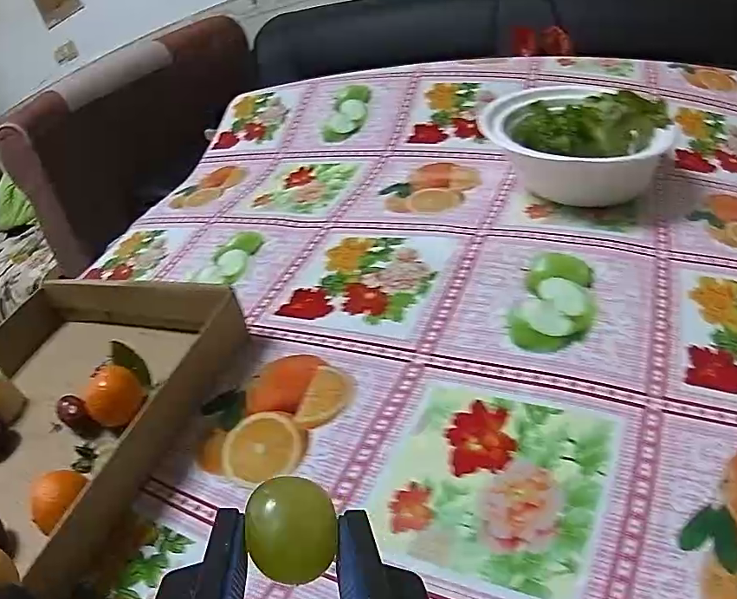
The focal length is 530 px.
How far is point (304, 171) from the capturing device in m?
0.515

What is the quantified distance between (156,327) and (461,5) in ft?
4.506

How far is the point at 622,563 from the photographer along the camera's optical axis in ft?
0.539

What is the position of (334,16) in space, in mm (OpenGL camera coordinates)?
(-73, 899, -1516)

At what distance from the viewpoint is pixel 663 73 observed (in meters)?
0.446

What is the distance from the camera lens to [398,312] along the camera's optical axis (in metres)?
0.311

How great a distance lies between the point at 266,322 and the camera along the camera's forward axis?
334mm

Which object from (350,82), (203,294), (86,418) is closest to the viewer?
(86,418)

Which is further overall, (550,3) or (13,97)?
(13,97)

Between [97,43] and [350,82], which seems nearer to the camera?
[350,82]

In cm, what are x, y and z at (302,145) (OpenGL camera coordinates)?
(-6.5, 16.3, -54.4)

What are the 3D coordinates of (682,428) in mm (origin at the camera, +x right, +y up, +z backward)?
(143, -50, -204)

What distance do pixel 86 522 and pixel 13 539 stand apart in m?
0.069

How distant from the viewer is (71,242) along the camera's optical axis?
4.322ft

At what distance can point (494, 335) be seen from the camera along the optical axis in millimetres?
279

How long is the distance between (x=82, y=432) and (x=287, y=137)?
0.391m

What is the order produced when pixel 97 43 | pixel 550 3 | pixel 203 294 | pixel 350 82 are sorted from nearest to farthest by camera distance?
pixel 203 294, pixel 350 82, pixel 550 3, pixel 97 43

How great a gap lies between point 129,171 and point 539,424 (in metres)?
1.482

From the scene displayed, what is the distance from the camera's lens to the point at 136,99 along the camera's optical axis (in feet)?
4.604

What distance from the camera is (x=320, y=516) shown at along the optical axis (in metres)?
0.110

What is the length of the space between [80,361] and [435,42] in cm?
136.3

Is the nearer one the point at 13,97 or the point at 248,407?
the point at 248,407

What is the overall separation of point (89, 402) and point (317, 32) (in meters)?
1.554
